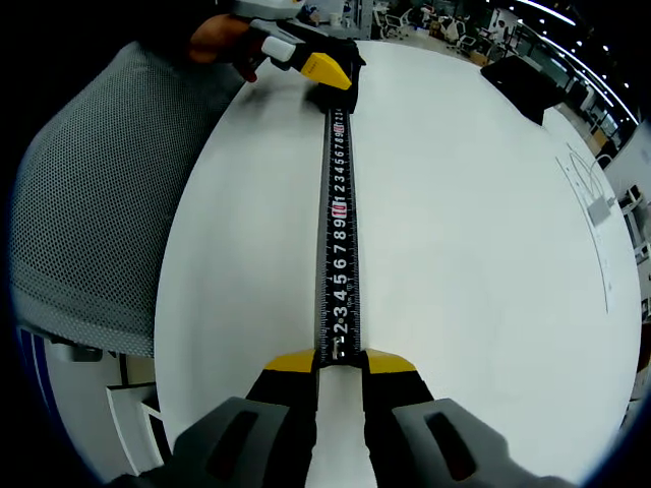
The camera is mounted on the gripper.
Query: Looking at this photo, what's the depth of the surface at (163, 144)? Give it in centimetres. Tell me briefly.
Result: The distance between the lens and the surface at (163, 144) is 16.9 cm.
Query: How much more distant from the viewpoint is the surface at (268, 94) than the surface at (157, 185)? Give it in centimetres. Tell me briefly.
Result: The front-to-back separation from the surface at (157, 185) back to the surface at (268, 94) is 7.7 cm.
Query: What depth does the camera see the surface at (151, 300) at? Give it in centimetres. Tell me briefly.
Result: From the lens, the surface at (151, 300) is about 14.5 cm away.
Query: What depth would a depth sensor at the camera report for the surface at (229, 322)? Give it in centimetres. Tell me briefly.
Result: The surface at (229, 322) is at a depth of 13.3 cm.
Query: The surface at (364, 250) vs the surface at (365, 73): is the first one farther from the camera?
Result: No
